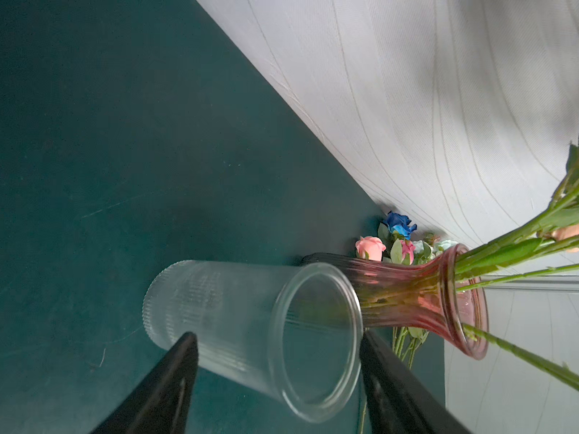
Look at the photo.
So how far is the spot at pixel (x=158, y=152) from the spot at pixel (x=287, y=212) (cm)? Just the number. Answer: 20.1
distance from camera to the spot at pixel (x=469, y=415) (cm)? Just the number. Answer: 66.6
Give me the range from the camera to the spot at pixel (x=448, y=350). (Unit: cm) Just the number. Answer: 75.2
More than 45 cm between the camera and the spot at pixel (x=151, y=208)? Answer: No.
which is nearer, the spot at pixel (x=287, y=212) or the spot at pixel (x=76, y=113) Answer: spot at pixel (x=76, y=113)
What's the camera's distance to the spot at pixel (x=310, y=198) (cm)? Just the number. Answer: 43.2
does the spot at pixel (x=158, y=152) sit further than 20 cm away from the lens Answer: Yes.
